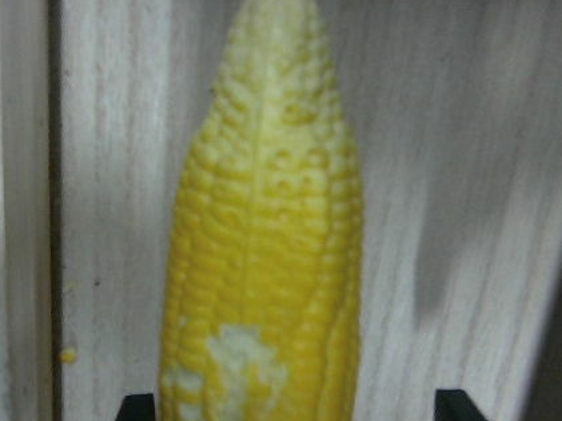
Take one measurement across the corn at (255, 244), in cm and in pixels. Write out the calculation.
Real size ~ 3.8 cm
Endpoints: (171, 240), (359, 250)
Apparent size = sqrt((359 - 171)**2 + (250 - 240)**2) = 188 px
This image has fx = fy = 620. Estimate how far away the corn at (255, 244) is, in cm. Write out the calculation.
Depth = focal length * real size / apparent size = 620 * 3.8 / 188 = 12.5 cm
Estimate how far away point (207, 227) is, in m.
0.119
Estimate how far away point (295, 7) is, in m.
0.113
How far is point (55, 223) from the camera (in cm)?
16.0
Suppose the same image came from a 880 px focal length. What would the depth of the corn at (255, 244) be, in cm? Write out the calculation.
Depth = focal length * real size / apparent size = 880 * 3.8 / 188 = 17.8 cm
